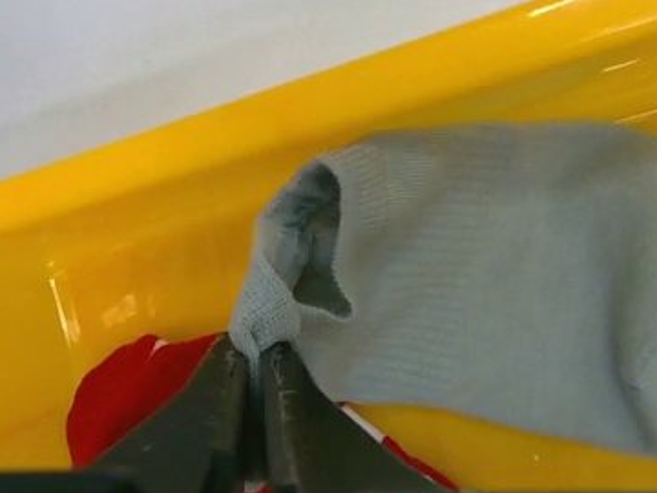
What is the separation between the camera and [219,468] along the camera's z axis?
0.079 metres

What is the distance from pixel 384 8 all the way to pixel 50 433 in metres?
0.156

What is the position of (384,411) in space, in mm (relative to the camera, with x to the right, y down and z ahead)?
(15, 45, 196)

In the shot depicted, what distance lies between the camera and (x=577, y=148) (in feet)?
0.546

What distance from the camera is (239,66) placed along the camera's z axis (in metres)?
0.204

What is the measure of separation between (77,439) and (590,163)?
157mm

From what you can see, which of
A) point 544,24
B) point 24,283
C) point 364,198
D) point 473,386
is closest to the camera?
point 544,24

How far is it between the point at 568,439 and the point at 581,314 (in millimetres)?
40

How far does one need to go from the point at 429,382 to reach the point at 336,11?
0.332 ft

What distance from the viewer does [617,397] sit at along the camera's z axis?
0.549ft

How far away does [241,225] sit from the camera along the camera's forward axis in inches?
8.10

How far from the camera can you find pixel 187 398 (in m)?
0.104

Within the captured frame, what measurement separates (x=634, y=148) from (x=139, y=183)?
10.9 centimetres

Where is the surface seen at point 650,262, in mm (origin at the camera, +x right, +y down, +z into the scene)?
(68, 3, 158)

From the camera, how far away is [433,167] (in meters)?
0.158

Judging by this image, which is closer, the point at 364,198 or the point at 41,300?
the point at 364,198

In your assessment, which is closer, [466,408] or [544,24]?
[544,24]

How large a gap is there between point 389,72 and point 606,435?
0.101m

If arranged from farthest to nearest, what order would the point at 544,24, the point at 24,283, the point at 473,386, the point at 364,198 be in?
1. the point at 24,283
2. the point at 473,386
3. the point at 364,198
4. the point at 544,24

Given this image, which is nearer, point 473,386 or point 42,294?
point 473,386

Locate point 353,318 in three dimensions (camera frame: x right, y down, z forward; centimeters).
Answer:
(0.5, 1.6, 16.3)

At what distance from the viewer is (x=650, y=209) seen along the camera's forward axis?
0.520 feet

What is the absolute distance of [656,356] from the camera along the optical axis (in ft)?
0.521
